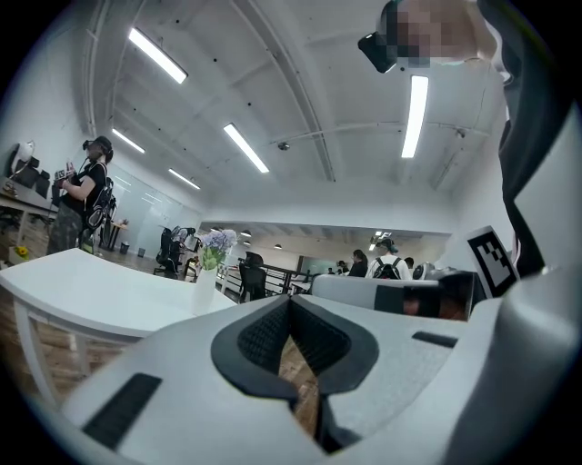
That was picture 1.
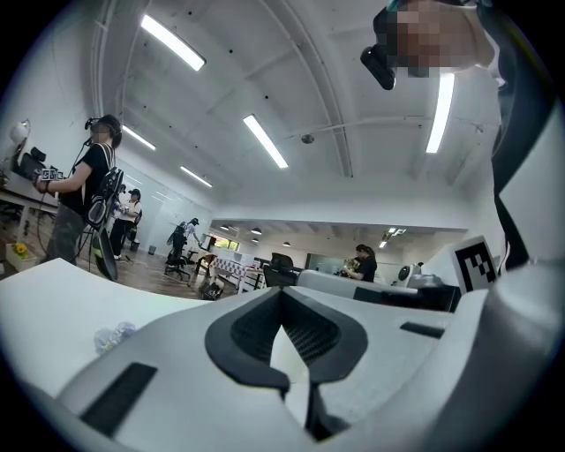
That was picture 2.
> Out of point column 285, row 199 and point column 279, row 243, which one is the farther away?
Point column 279, row 243.
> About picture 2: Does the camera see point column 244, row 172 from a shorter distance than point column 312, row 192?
No.
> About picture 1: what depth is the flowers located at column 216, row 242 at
Roughly 1.5 ft.
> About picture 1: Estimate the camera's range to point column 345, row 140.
Roughly 7.7 ft.
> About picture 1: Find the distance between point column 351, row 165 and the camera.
Roughly 9.5 ft.
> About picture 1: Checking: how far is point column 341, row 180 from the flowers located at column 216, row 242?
Roughly 11.8 ft.
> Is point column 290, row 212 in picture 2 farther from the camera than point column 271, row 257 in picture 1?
No.
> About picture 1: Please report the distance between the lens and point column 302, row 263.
Roughly 18.6 ft.
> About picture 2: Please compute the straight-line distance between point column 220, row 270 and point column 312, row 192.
Roughly 10.0 ft.
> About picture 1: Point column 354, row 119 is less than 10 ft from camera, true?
Yes.
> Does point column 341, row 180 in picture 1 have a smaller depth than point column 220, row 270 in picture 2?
No.
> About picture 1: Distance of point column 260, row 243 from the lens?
Roughly 20.1 ft.
